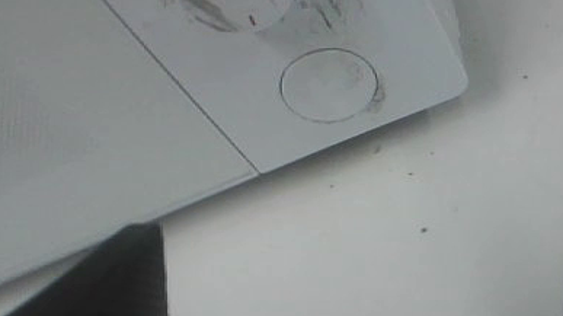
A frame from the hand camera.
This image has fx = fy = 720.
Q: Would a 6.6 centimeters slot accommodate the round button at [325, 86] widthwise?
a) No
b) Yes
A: b
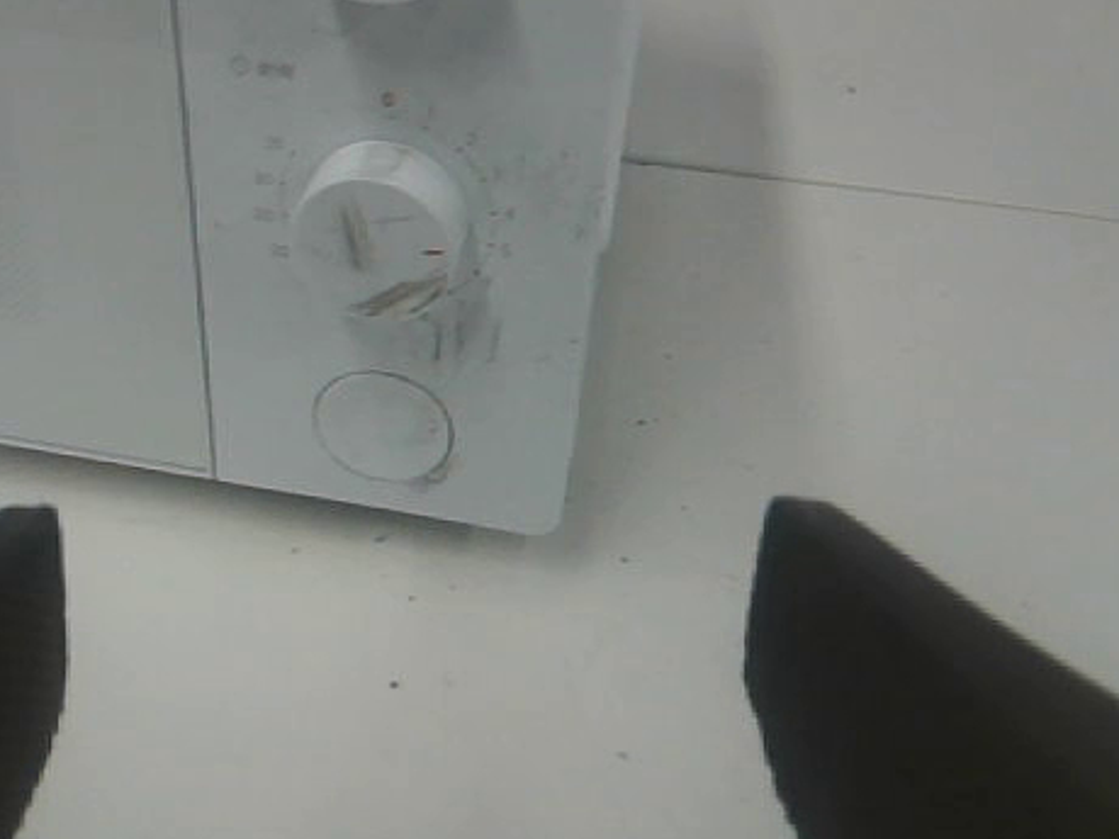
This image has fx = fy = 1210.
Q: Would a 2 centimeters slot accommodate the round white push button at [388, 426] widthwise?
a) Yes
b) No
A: b
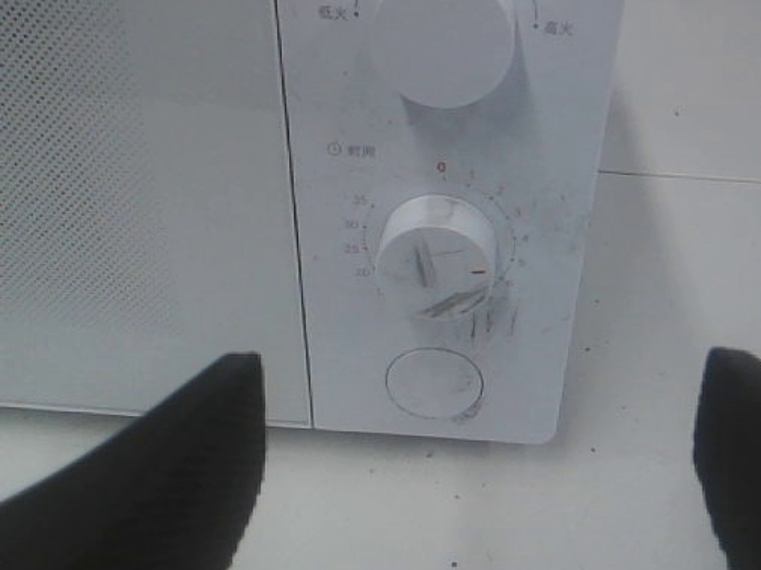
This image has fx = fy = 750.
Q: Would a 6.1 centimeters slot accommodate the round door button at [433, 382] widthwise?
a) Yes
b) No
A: a
